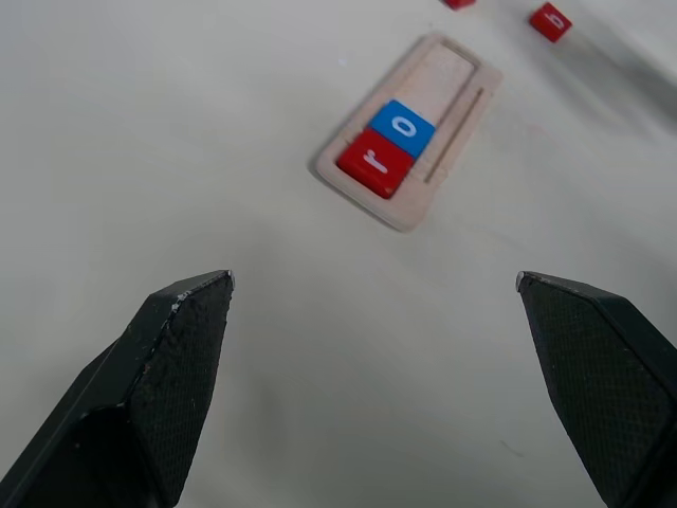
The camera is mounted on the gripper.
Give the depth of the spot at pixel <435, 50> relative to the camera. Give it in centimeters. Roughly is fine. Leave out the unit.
28
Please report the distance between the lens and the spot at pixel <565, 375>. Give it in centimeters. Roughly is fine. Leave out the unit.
8
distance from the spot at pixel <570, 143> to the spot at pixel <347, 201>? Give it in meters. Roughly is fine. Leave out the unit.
0.18
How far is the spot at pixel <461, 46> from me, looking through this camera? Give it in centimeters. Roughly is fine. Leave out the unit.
29
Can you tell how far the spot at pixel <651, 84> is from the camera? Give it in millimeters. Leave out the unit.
347
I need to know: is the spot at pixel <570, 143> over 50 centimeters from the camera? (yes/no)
No
